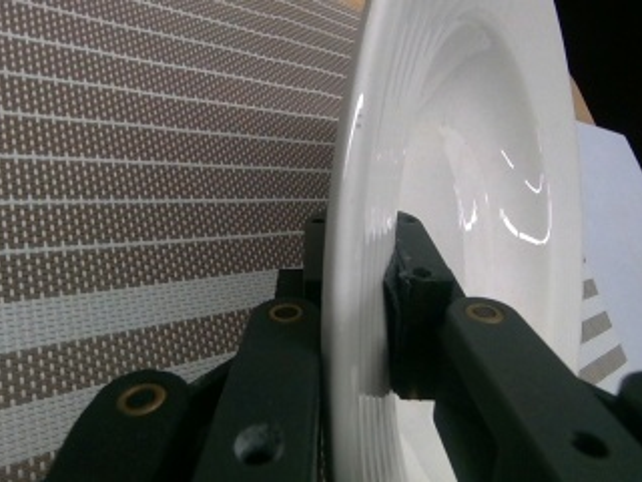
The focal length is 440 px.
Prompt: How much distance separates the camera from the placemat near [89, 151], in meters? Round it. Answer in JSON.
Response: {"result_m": 0.12}

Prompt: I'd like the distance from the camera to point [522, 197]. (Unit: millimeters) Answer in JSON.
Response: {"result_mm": 196}

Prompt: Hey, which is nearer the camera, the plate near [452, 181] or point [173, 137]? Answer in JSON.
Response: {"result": "point [173, 137]"}

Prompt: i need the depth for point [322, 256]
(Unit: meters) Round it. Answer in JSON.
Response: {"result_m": 0.09}

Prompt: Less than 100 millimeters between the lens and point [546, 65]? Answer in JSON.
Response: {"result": false}

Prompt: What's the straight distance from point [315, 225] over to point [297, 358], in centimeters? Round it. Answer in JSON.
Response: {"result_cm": 4}

